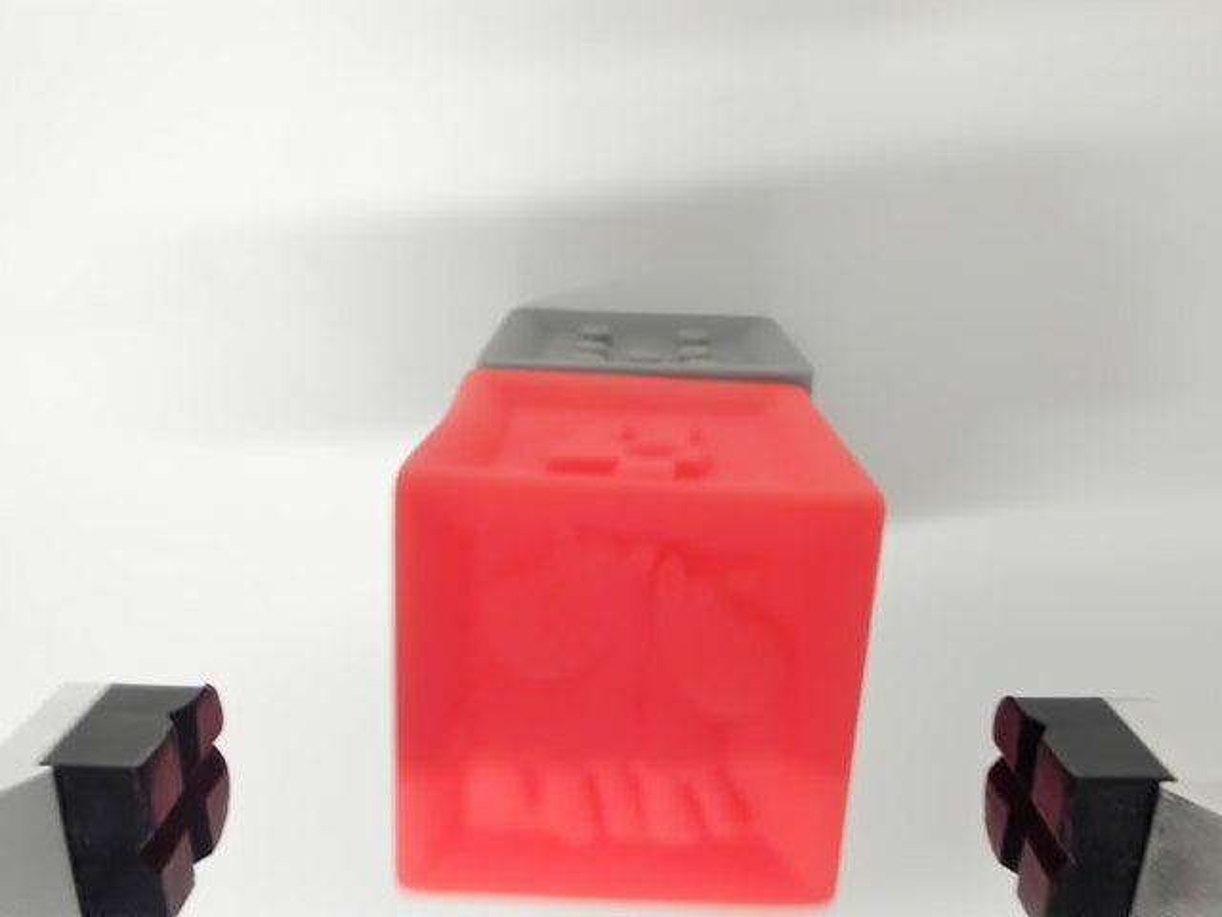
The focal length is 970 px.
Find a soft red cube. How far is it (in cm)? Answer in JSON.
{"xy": [638, 554], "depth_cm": 10.8}
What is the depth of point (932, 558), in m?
0.22
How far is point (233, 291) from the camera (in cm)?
20.3
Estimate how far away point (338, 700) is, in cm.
23.0
